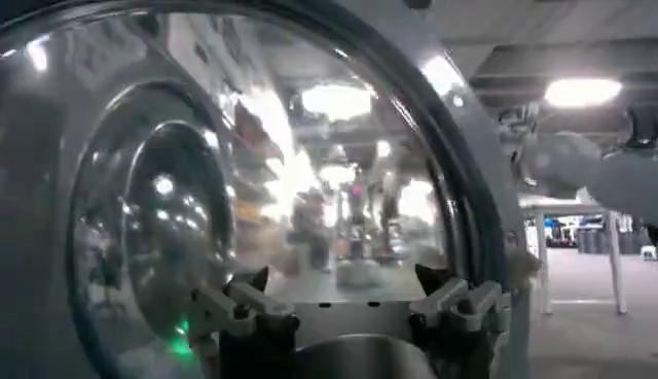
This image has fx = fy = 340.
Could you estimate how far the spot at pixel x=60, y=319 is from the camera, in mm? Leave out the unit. 354
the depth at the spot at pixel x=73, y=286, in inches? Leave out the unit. 14.5
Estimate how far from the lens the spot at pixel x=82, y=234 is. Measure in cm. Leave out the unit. 38.4
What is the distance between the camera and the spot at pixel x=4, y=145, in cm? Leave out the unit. 31.8
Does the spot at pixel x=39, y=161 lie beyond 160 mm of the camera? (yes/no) yes
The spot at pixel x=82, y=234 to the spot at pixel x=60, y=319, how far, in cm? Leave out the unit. 9.1
